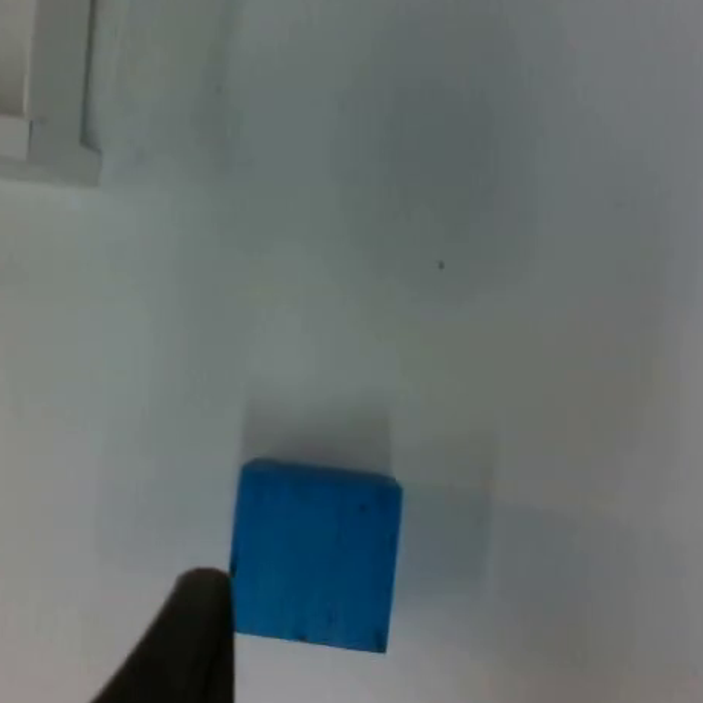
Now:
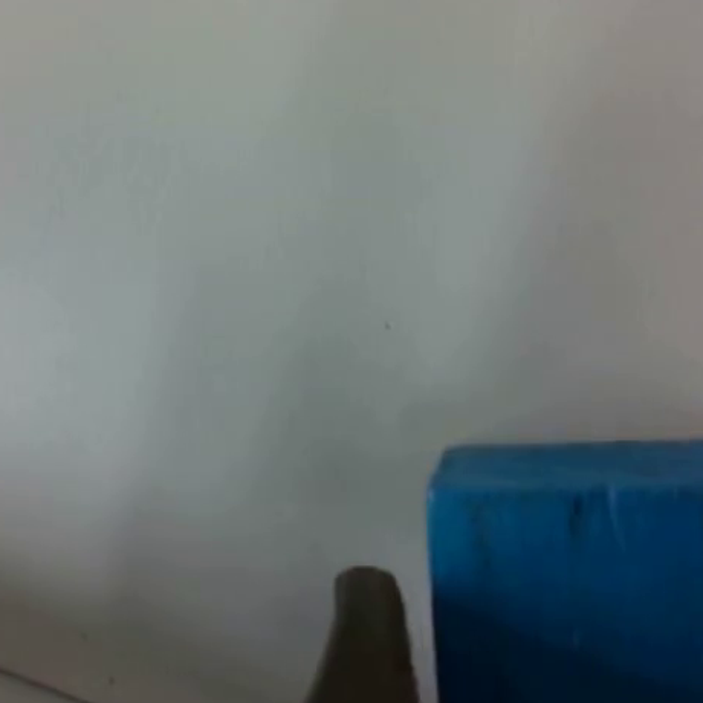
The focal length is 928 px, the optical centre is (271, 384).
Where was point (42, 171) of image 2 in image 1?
out of view
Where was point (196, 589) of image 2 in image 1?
out of view
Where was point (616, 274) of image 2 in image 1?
out of view
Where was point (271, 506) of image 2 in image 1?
out of view
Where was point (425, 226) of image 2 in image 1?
out of view
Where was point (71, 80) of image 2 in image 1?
out of view
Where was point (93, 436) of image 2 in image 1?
out of view
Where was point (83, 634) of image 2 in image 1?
out of view
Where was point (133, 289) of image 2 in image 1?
out of view
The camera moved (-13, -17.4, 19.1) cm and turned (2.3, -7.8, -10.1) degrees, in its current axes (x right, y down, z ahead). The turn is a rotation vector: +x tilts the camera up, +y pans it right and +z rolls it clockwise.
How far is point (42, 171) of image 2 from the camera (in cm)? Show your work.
Match in image 1: out of view, so can't triangulate
Estimated depth ≈ 19.5 cm
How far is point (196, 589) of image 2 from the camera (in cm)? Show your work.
Match in image 1: out of view, so can't triangulate
Estimated depth ≈ 18.2 cm
